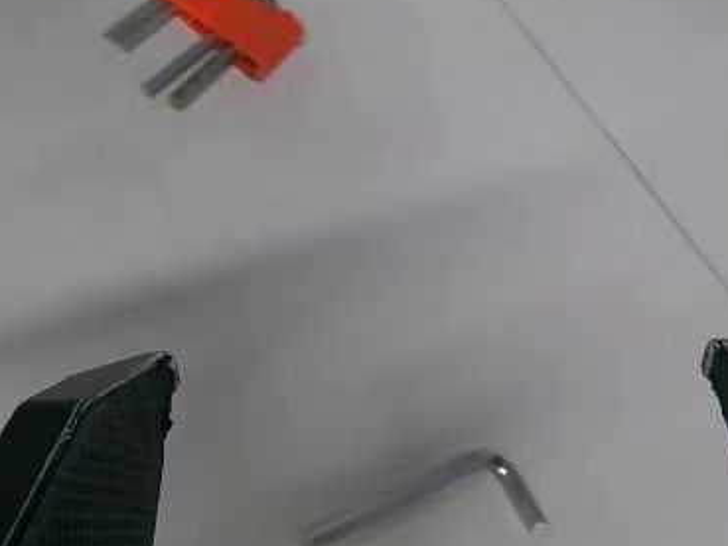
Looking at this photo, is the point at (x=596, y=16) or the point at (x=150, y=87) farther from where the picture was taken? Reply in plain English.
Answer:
Of the point at (x=596, y=16) and the point at (x=150, y=87), the camera is farther from the point at (x=596, y=16).
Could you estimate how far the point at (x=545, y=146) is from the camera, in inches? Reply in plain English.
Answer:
In camera coordinates, the point at (x=545, y=146) has a depth of 12.4 inches.
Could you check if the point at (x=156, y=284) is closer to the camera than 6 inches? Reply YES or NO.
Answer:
NO
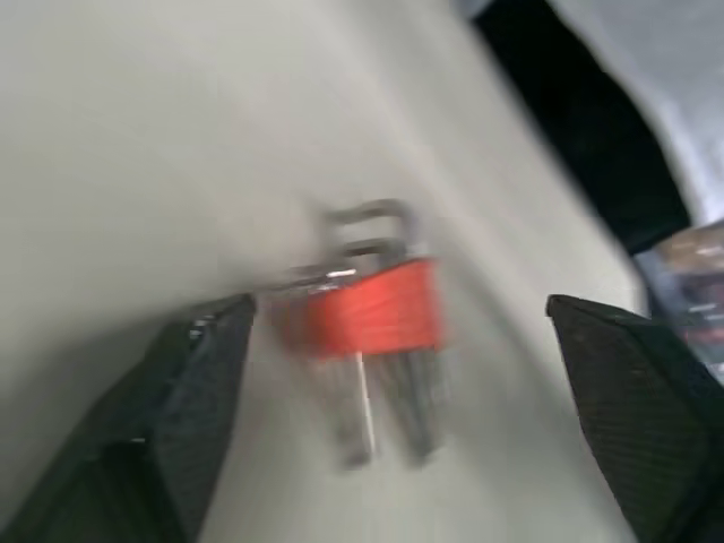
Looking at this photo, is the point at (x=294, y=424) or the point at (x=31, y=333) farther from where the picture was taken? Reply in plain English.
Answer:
Of the point at (x=294, y=424) and the point at (x=31, y=333), the camera is farther from the point at (x=294, y=424).
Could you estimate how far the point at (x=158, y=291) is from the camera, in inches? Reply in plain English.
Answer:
In camera coordinates, the point at (x=158, y=291) has a depth of 3.6 inches.
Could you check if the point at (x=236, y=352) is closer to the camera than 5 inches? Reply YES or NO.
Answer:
YES
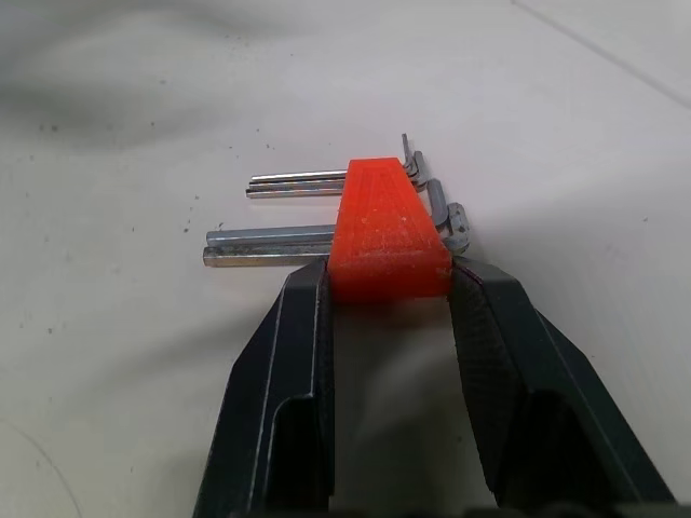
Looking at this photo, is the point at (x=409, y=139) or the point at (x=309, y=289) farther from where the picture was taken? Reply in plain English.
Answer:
Of the point at (x=409, y=139) and the point at (x=309, y=289), the camera is farther from the point at (x=409, y=139).
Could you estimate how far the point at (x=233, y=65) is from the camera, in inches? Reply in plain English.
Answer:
In camera coordinates, the point at (x=233, y=65) has a depth of 6.3 inches.
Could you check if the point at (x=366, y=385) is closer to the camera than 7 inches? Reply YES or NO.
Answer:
YES
